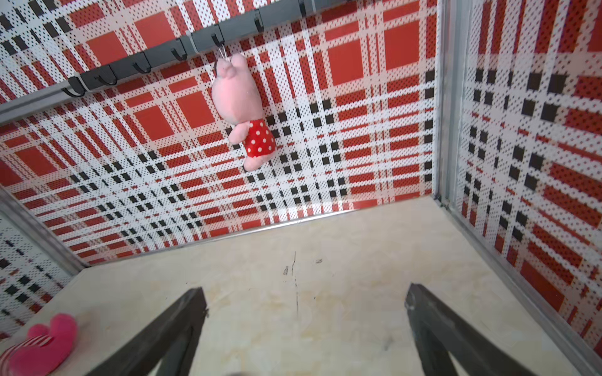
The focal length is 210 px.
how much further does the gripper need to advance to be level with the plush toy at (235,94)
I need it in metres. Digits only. 0.354
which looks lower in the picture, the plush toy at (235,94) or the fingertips the fingertips
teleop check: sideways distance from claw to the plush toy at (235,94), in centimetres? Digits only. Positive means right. -12.8
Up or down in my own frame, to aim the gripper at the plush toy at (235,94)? up
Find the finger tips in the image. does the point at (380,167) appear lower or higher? higher
